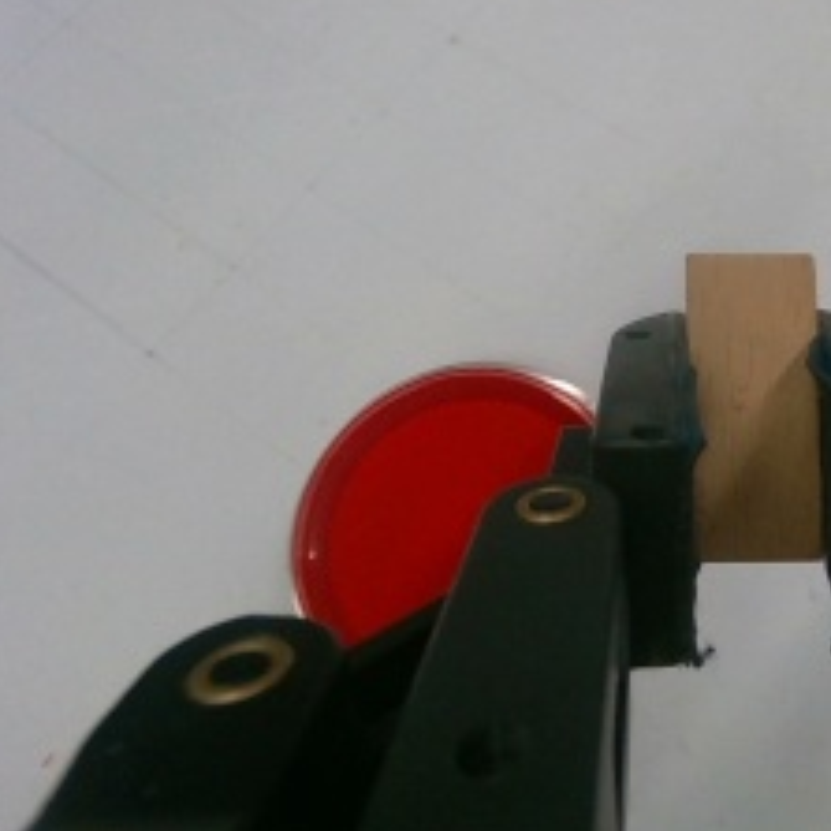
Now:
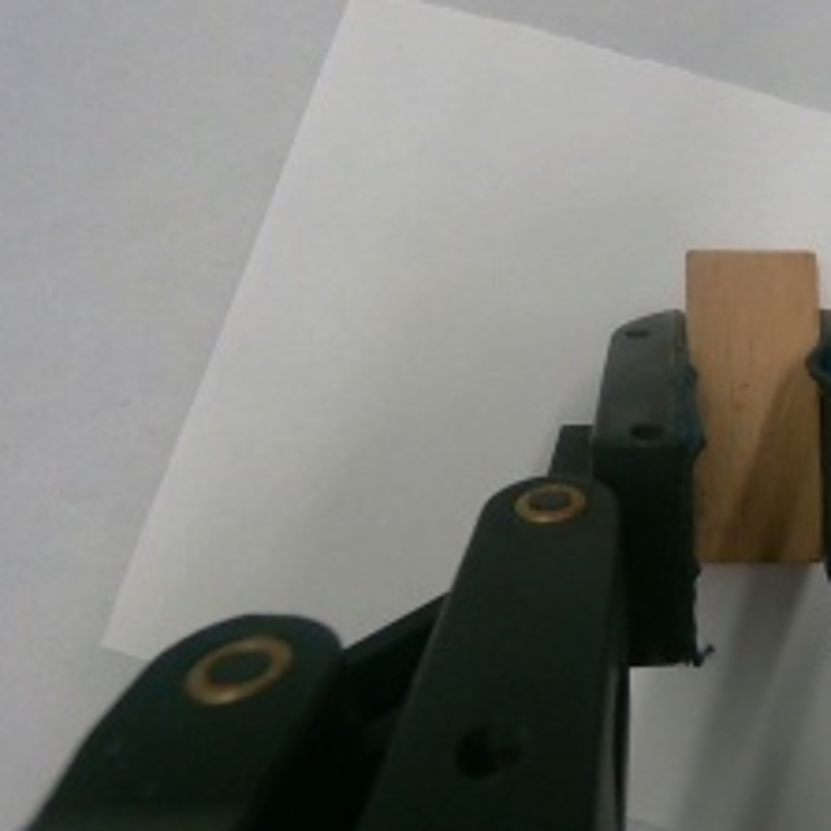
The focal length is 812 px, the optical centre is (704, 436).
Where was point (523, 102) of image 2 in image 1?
out of view
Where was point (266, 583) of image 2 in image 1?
out of view
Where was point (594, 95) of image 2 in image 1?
out of view
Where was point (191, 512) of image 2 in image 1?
out of view
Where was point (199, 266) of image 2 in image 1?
out of view
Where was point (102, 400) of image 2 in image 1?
out of view
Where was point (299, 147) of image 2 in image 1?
out of view
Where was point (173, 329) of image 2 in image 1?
out of view
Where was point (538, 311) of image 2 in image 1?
out of view
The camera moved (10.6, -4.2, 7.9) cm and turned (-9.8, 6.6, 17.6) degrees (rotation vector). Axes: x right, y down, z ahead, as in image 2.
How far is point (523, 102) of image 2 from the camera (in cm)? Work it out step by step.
Match in image 1: out of view, so can't triangulate
Estimated depth ≈ 11.8 cm
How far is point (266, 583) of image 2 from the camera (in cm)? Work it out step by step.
Match in image 1: out of view, so can't triangulate
Estimated depth ≈ 11.0 cm
